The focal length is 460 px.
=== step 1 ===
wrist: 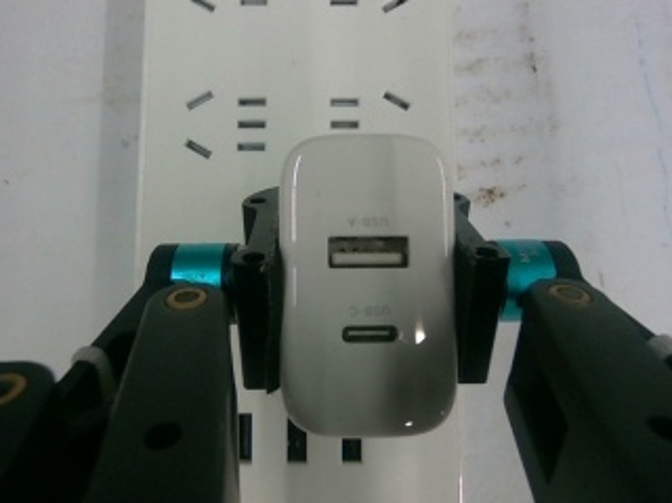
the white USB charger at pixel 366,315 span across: 3.4 centimetres
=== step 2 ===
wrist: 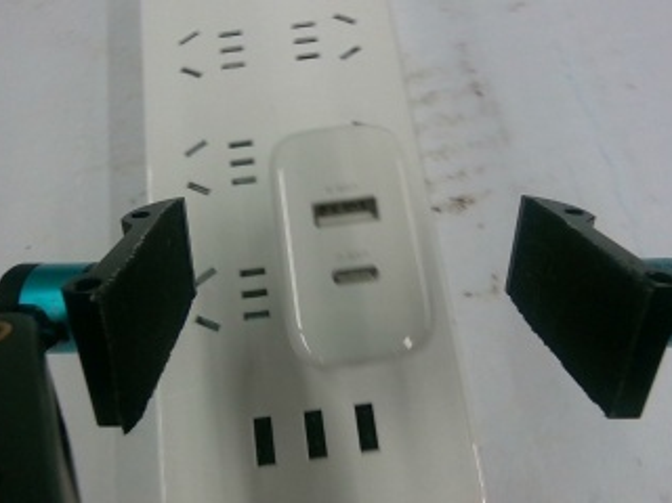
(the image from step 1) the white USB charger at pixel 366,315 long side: 6.0 centimetres
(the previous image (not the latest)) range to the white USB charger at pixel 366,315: 8.9 centimetres
